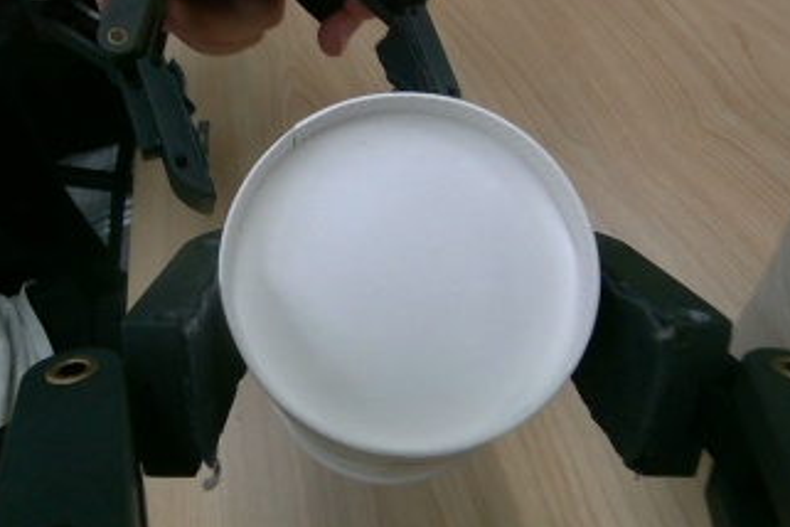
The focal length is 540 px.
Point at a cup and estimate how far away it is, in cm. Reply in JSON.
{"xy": [407, 274], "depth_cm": 7.8}
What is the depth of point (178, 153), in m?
0.141
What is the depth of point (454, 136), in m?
0.084
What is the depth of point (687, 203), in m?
0.221
